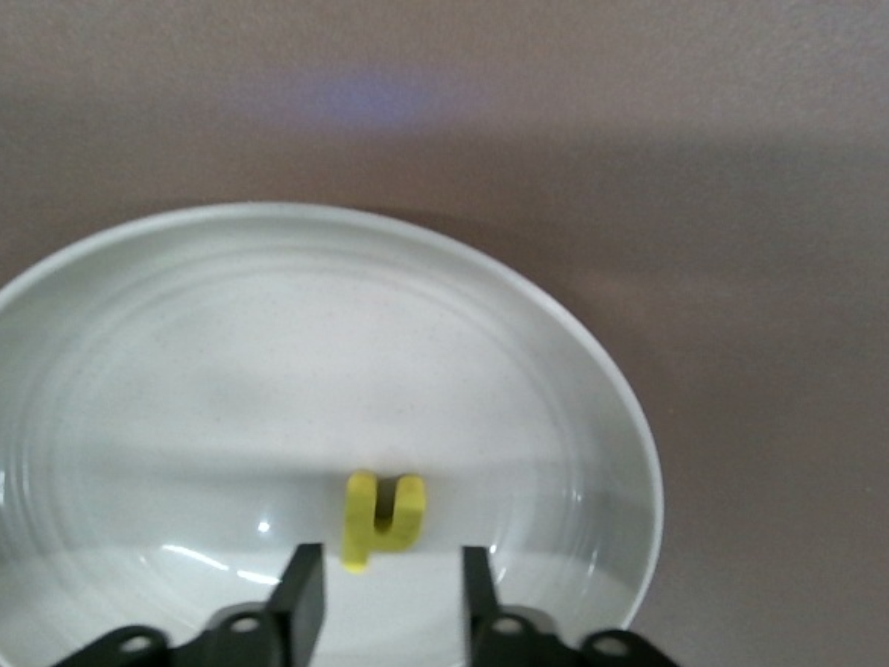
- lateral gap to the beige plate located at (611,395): 5.5 centimeters to the right
